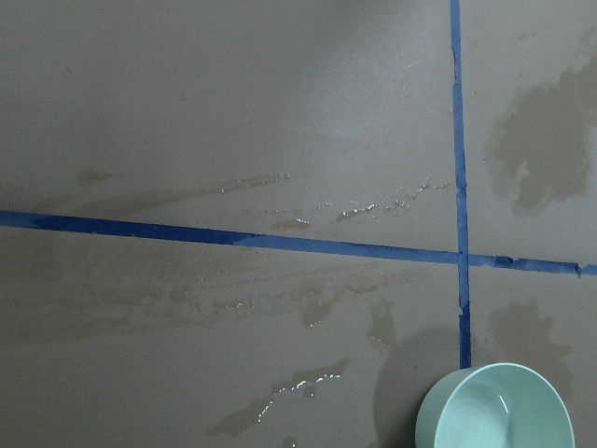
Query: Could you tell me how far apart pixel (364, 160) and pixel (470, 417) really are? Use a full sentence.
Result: The segment joining pixel (364, 160) and pixel (470, 417) has a length of 0.222 m.
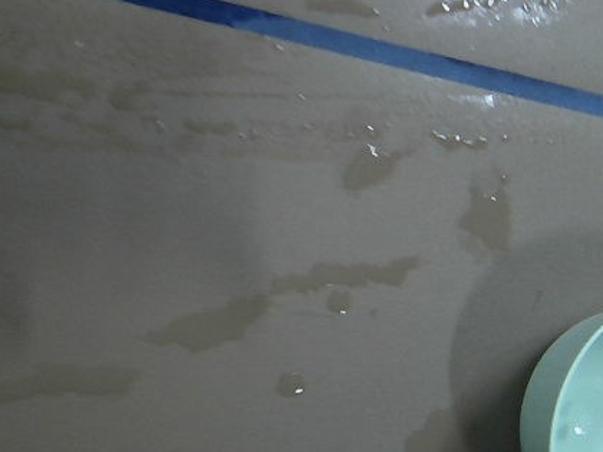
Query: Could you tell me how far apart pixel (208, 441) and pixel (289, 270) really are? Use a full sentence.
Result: The segment joining pixel (208, 441) and pixel (289, 270) has a length of 0.072 m.
